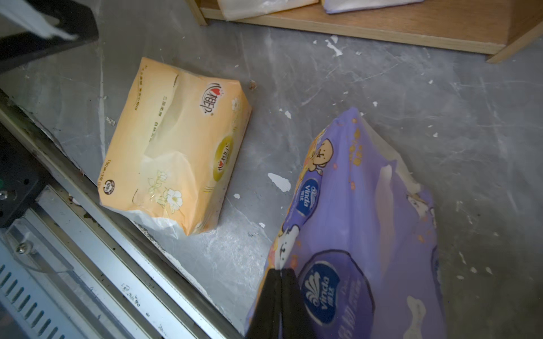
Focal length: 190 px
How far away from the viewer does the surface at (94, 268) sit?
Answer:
19.5 cm
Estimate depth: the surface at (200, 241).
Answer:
19.3 cm
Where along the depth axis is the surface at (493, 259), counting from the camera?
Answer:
17.2 cm
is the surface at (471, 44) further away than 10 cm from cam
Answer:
Yes
